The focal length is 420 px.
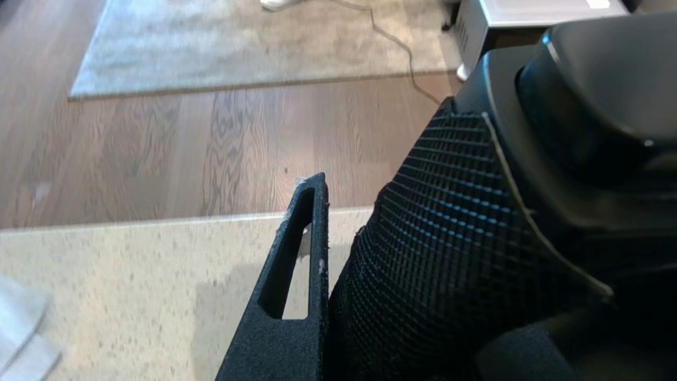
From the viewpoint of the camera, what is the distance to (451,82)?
68.50 inches

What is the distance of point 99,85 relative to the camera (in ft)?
5.67

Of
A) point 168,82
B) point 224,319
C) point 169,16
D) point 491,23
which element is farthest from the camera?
point 169,16

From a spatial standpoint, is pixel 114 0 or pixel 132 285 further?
pixel 114 0

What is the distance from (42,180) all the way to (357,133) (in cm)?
114.2

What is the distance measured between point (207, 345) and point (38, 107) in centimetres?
183.1

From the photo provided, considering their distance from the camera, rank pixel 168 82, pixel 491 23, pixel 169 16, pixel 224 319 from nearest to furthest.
pixel 224 319 → pixel 491 23 → pixel 168 82 → pixel 169 16

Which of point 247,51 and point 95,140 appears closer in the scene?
point 95,140

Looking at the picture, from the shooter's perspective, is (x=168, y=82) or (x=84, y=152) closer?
(x=84, y=152)

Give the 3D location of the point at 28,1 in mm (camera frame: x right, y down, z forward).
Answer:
(-1568, -951, 2106)

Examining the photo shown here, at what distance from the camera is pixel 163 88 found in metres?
1.71

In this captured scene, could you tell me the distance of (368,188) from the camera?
141.8 centimetres

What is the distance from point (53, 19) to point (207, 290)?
7.558 feet

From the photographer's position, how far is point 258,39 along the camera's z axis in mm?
1890

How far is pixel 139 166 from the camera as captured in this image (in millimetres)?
1486

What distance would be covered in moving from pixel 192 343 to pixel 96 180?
1.39m

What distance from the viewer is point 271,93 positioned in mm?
1696

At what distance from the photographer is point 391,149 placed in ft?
5.01

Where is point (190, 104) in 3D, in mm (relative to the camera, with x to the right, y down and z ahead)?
(-591, -343, 1663)

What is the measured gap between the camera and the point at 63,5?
6.838 feet

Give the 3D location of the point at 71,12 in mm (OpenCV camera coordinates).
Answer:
(-1308, -871, 2046)

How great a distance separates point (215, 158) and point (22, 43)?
4.016 feet

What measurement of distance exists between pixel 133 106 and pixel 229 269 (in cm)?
157.5
